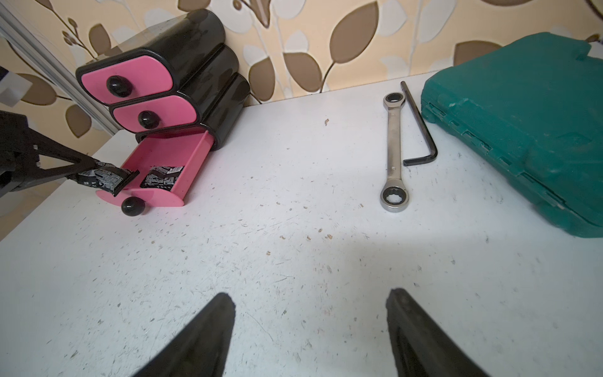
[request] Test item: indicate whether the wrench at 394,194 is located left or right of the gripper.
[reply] right
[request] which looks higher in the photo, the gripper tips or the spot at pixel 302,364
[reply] the gripper tips
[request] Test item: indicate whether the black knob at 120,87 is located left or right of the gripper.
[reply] left
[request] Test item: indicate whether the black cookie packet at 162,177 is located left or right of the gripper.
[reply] left
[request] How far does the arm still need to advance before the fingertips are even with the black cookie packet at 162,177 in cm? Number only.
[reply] 28
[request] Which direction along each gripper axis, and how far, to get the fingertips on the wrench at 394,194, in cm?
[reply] 11 right; 4 down; 17 forward
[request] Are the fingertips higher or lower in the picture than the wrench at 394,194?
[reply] lower
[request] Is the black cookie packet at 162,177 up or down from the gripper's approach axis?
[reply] down
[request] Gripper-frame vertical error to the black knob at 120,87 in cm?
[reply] 7 up
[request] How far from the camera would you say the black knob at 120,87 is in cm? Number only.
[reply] 33
